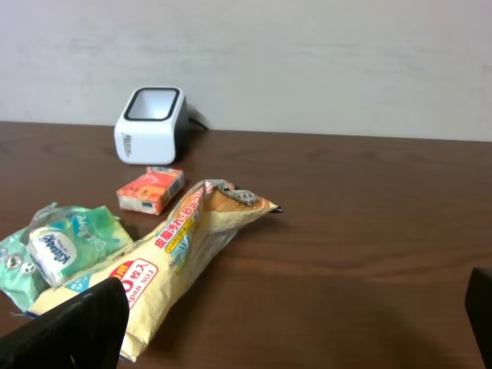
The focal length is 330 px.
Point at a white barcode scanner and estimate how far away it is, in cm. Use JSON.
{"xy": [153, 119], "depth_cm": 48.5}
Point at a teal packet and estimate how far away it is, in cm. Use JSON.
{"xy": [73, 242], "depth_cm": 28.5}
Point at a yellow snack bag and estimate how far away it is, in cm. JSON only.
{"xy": [157, 268], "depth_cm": 23.3}
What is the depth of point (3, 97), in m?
0.614
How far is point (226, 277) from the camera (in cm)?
31.5
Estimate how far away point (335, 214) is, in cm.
40.2
